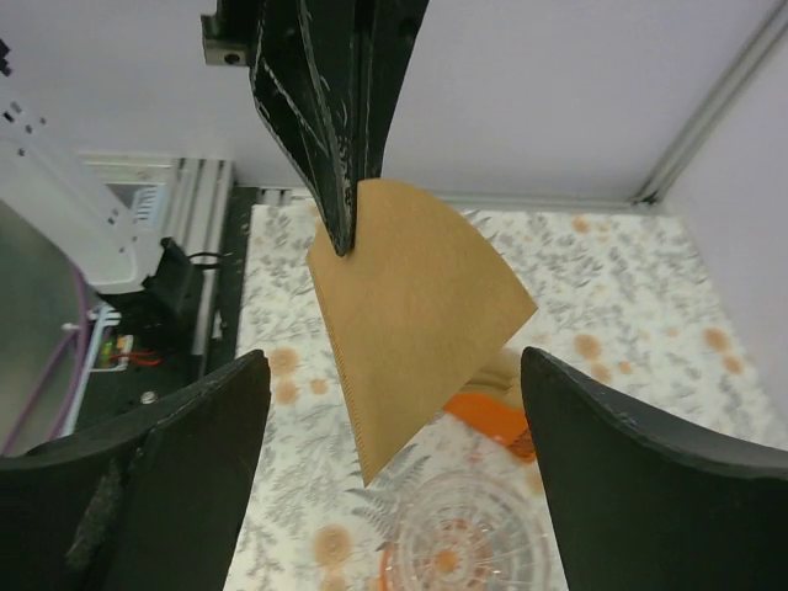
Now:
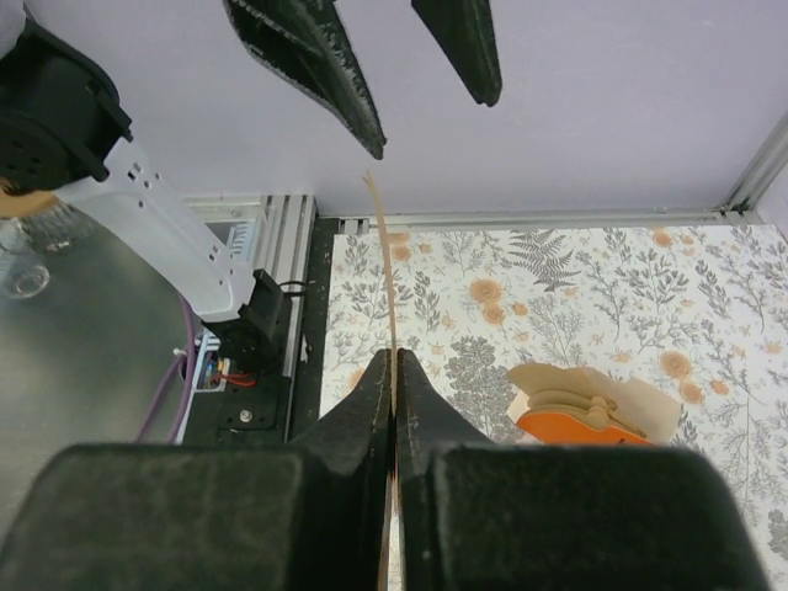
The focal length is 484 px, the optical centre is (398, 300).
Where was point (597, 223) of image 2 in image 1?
[521, 207]
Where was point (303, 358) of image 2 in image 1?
[216, 336]
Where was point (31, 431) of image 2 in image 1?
out of view
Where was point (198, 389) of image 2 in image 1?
[94, 369]
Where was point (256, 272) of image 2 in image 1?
[164, 241]
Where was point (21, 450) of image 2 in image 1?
out of view
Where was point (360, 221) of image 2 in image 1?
[281, 191]
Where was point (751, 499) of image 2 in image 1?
hidden
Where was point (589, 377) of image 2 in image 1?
[508, 358]
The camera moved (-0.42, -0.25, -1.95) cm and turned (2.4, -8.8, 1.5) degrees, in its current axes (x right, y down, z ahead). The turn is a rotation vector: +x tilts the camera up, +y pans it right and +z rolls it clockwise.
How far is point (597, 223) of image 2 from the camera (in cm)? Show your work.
Match in image 1: (521, 207)
Lens distortion: small
With the camera's turn undone = (521, 207) rotated by (-2.4, 8.8, -1.5) degrees = (600, 219)
Disparity in y = 219 - 223 = -4 px, too small to triangulate
Depth by eye: about 79.4 cm
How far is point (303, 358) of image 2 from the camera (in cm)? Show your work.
Match in image 1: (216, 336)
Lens distortion: small
With the camera's turn undone = (216, 336) rotated by (-2.4, 8.8, -1.5) degrees = (297, 358)
Disparity in x = 297 - 303 = -6 px, too small to triangulate
Depth by eye: about 64.8 cm
